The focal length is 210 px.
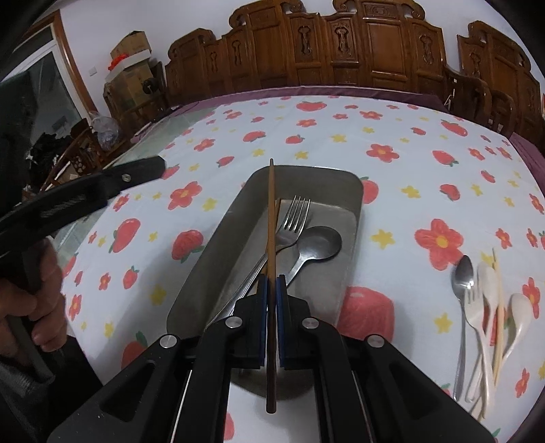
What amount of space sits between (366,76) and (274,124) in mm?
876

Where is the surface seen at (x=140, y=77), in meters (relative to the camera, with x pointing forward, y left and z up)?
(1.218, 1.166, 1.360)

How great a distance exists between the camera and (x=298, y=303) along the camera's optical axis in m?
0.096

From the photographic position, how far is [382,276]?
0.586ft

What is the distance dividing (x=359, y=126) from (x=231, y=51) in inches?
51.87

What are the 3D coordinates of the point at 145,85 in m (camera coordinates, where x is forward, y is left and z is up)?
(1.171, 1.019, 1.177)

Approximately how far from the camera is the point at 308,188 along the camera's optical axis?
23.9 centimetres

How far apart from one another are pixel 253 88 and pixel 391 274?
1425mm

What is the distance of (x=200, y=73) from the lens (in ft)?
4.055

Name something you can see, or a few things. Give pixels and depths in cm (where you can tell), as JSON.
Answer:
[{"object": "steel spoon", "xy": [320, 242], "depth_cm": 21.0}, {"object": "steel fork", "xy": [293, 215], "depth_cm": 24.4}, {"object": "brown wooden chopstick", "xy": [271, 211]}, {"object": "metal tray", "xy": [218, 245], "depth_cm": 19.3}]

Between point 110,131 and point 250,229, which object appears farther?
point 110,131

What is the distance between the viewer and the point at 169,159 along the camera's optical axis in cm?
46.2

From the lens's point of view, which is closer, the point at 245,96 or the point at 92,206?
the point at 92,206

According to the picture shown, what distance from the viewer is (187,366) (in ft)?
0.209

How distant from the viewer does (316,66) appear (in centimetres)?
91.9

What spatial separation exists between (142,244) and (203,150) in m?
0.258

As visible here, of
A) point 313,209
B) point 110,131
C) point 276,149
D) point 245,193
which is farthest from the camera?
point 110,131

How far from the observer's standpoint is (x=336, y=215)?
234mm
